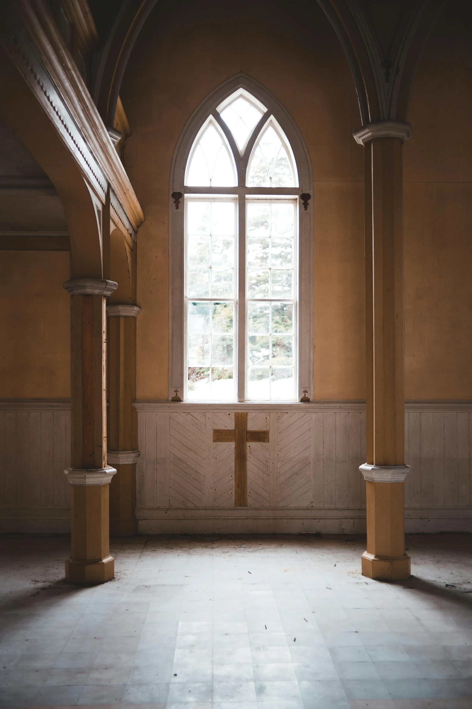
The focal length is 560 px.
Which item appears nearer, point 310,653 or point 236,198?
point 310,653

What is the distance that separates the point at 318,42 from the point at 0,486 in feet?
20.9

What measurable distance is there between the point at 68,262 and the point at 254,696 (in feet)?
16.4

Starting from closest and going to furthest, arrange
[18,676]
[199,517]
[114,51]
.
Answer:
[18,676] → [114,51] → [199,517]

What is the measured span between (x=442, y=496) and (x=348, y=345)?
6.78 feet

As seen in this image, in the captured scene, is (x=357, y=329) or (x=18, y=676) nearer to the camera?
(x=18, y=676)

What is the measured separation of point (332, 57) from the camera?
6.57 m

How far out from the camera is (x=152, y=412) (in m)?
6.47

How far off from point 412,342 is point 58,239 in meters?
4.29

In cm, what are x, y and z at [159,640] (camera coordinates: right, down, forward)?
(-49, 185, 361)

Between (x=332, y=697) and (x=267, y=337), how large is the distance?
4243 millimetres

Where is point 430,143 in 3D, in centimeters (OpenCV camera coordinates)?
(230, -250, 661)

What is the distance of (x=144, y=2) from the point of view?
484 centimetres

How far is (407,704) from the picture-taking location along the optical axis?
289cm

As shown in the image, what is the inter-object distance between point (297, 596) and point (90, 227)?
132 inches

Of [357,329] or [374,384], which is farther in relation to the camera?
[357,329]

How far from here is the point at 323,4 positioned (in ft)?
17.1

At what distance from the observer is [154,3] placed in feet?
16.6

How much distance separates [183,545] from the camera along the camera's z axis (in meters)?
5.88

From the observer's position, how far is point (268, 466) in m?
6.46

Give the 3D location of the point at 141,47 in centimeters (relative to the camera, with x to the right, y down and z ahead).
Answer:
(-111, -360, 654)

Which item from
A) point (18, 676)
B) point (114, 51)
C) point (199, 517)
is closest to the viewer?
point (18, 676)

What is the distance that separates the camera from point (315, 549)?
576 cm
